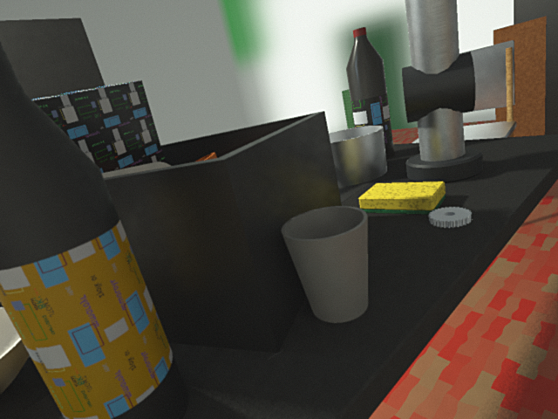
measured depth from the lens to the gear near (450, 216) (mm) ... 446
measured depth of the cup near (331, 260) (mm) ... 282
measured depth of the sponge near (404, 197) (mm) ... 502
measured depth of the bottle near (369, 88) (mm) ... 802
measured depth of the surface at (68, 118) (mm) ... 410
